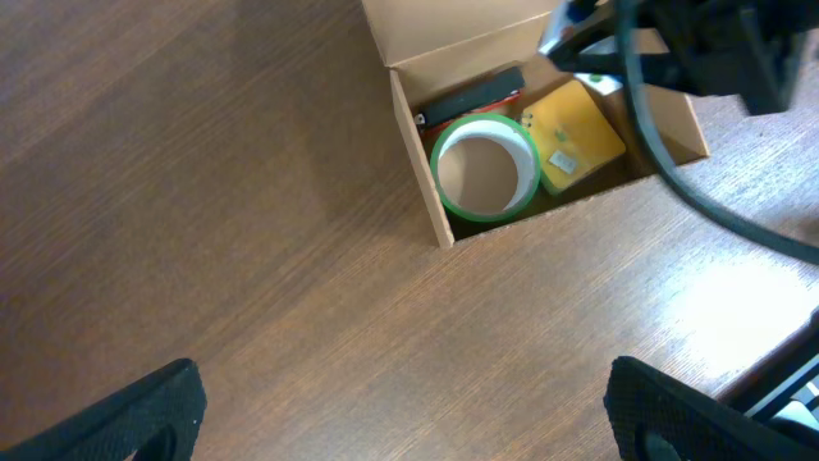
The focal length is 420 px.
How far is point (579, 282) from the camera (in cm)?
38.2
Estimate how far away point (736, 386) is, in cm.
37.6
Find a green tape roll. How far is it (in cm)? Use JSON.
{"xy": [490, 127], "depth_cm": 35.1}
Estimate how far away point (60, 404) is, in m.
0.383
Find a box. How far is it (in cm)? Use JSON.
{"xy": [448, 40], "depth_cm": 29.5}
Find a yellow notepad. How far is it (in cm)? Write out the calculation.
Position in the image: (579, 142)
Endpoints: (543, 99), (589, 173)
Span in pixels = sqrt((589 - 543)**2 + (173 - 99)**2) = 87 px
Real span ~ 7.8 cm
Depth = focal length * real span / span in pixels = 420 * 7.8 / 87 = 37.7 cm
